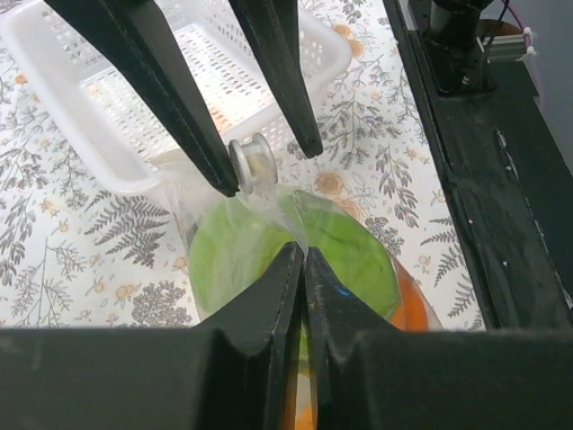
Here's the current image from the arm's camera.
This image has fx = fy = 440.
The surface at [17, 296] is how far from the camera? Around 43.5 cm.
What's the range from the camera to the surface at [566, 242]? 40.0 cm, roughly.
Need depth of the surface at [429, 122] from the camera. That's 49.7 cm.
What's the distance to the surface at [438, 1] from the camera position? Approximately 50.4 cm.
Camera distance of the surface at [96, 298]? The depth is 42.5 cm.
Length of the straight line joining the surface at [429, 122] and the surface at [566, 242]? Somewhere around 19.2 cm.
